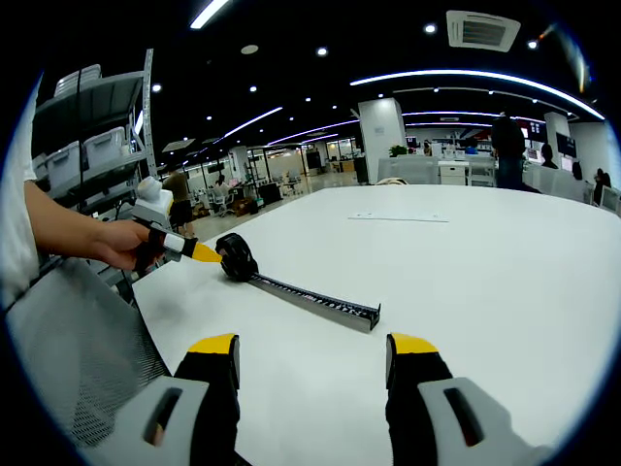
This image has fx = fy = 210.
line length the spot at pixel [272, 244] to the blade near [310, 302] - 0.297 meters
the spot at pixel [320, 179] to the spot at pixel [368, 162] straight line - 1.371 meters
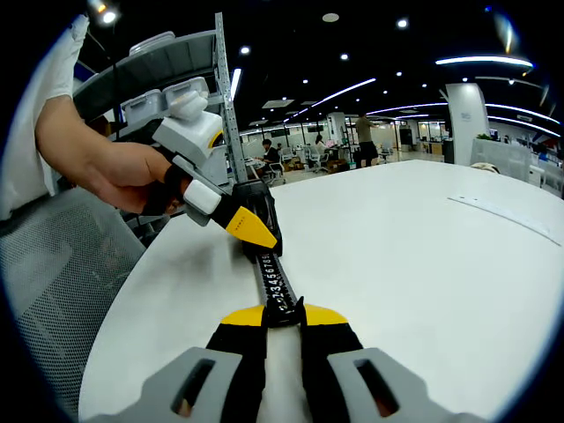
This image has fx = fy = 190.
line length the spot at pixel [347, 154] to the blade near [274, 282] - 5.117 meters
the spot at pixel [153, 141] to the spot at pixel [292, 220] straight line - 0.236 meters
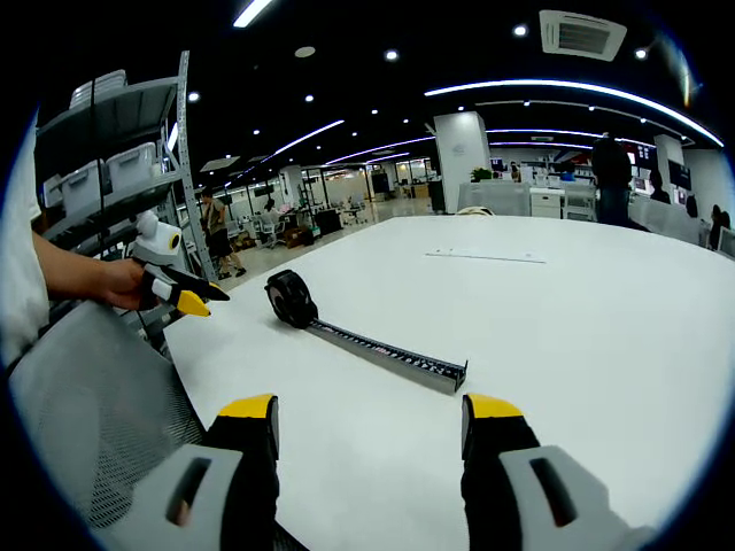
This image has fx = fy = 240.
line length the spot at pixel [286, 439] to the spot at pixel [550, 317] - 0.352 meters
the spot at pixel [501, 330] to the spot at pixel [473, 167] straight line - 5.358 meters
